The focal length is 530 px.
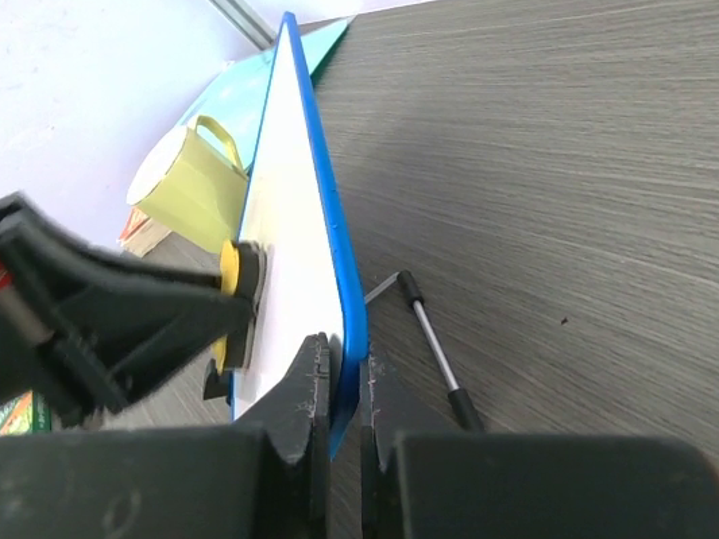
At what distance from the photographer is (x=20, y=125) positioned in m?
0.713

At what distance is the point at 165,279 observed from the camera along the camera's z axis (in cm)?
28.4

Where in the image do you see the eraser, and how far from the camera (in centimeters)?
(239,270), 28.2 centimeters

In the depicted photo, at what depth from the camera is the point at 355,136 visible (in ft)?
1.576

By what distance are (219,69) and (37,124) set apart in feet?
0.890

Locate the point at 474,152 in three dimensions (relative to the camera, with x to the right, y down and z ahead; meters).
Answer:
(0.078, -0.079, 0.361)

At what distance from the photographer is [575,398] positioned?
0.759ft

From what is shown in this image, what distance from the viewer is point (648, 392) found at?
21.3 centimetres

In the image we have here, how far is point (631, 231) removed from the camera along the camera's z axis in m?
0.255

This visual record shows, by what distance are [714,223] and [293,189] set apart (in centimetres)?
18.6

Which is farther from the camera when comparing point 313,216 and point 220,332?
point 220,332

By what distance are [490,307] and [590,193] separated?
80mm

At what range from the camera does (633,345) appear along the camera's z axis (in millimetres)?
226

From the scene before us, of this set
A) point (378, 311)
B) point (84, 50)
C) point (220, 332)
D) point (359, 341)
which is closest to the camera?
point (359, 341)

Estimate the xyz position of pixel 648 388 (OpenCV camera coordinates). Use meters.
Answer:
(0.119, 0.049, 0.214)

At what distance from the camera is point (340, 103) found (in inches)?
21.12

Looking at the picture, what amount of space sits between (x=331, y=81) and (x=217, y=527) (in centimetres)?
58.6

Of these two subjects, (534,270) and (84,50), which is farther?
(84,50)
